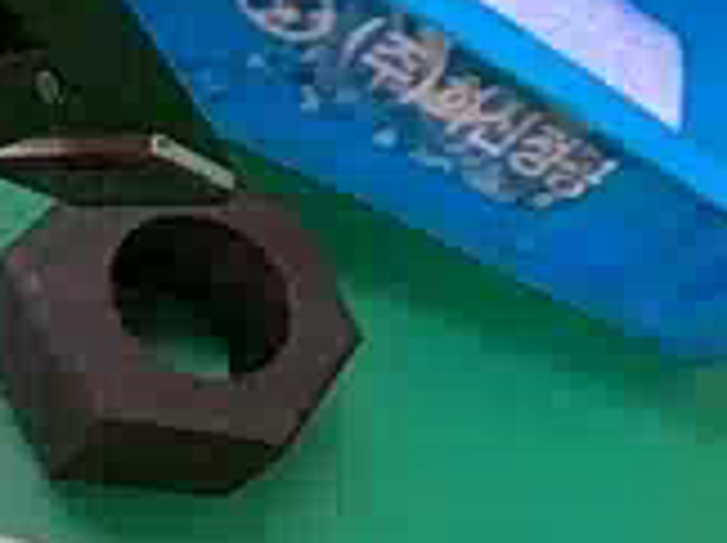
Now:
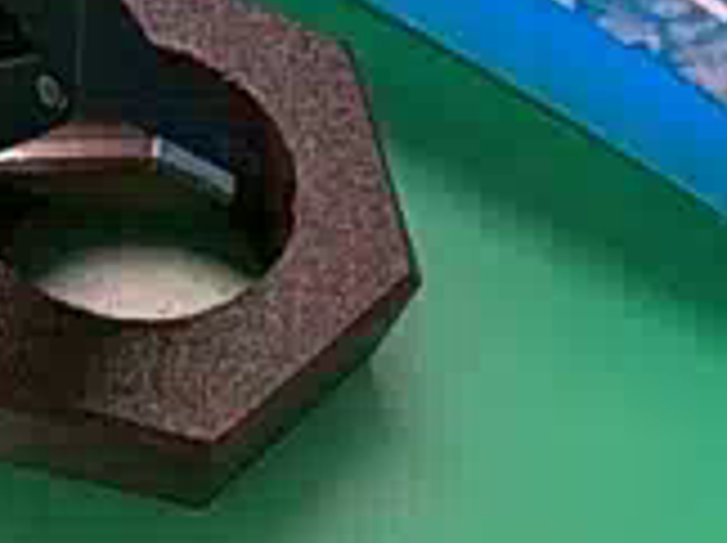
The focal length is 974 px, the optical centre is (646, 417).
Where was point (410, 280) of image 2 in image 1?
[356, 335]
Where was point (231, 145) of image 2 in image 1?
[224, 263]
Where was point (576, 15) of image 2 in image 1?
[395, 150]
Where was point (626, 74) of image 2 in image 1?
[427, 185]
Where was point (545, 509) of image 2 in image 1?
[420, 470]
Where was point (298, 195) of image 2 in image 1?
[289, 292]
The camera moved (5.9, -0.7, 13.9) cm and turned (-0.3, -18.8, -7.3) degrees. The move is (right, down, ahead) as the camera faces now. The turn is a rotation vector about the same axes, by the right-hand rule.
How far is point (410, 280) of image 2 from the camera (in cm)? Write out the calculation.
Same point in image 1: (356, 335)
Lens distortion: small
Corrected for the turn = (356, 335) rotated by (0.3, 18.8, 7.3) degrees = (695, 318)
Disparity in x = 695 − 410 = 285 px
Pixels from centre = 695 − 646 = 49 px
Depth = (focal length × move right − pixels from centre × move ahead) ÷ disparity = (974 × 5.9 − 49 × 13.9) ÷ 285 = (5746.6 − 681.1) ÷ 285 = 5065.5 ÷ 285 = 17.8 cm
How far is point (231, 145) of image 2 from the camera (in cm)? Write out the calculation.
Same point in image 1: (224, 263)
Lens distortion: small
Corrected for the turn = (224, 263) rotated by (0.3, 18.8, 7.3) degrees = (587, 241)
Disparity in x = 587 − 231 = 356 px
Pixels from centre = 587 − 646 = -59 px
Depth = (focal length × move right − pixels from centre × move ahead) ÷ disparity = (974 × 5.9 − (-59) × 13.9) ÷ 356 = (5746.6 − (-820.1)) ÷ 356 = 6566.7 ÷ 356 = 18.4 cm
